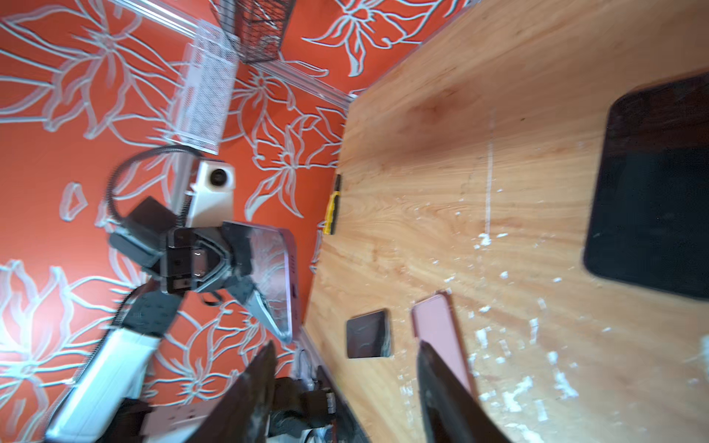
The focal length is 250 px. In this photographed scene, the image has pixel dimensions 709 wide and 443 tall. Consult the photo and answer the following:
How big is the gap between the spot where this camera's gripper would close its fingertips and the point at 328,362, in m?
0.584

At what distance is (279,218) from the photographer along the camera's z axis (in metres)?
0.802

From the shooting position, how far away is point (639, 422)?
0.589ft

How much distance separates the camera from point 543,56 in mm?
294

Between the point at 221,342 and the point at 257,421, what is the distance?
31.73 inches

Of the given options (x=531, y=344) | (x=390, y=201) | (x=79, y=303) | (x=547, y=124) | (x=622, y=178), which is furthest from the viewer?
(x=79, y=303)

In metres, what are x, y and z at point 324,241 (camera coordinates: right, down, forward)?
(-0.070, 0.082, 0.786)

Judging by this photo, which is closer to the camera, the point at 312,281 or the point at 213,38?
the point at 213,38

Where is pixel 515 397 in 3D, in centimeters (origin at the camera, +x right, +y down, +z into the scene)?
(17.0, 17.3, 24.9)

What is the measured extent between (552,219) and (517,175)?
0.063 metres

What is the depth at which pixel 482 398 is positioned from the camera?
276 mm

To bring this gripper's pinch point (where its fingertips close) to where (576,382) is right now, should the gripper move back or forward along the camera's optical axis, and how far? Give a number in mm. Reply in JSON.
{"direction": "forward", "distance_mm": 118}

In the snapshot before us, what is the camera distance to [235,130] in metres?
0.739

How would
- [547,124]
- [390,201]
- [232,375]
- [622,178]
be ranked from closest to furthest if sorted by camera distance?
1. [622,178]
2. [547,124]
3. [390,201]
4. [232,375]

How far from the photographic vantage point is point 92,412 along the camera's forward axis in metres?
0.330

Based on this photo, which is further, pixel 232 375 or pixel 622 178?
pixel 232 375

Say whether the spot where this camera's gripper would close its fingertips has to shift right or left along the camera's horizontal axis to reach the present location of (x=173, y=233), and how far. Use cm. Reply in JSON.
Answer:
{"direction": "left", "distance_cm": 18.0}

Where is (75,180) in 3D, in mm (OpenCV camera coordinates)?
(-646, -75, 590)

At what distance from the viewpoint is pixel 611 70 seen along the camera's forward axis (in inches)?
9.23

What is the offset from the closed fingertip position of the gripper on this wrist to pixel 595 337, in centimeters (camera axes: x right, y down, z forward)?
(20.9, 4.7, 11.4)

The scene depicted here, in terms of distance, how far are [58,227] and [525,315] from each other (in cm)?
92.0

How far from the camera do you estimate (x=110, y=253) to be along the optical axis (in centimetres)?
62.2

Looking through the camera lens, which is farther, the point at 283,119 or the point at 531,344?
the point at 283,119

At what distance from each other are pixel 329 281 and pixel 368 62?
57.0cm

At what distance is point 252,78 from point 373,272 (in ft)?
2.125

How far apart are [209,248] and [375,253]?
33.1cm

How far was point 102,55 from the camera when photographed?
60.4cm
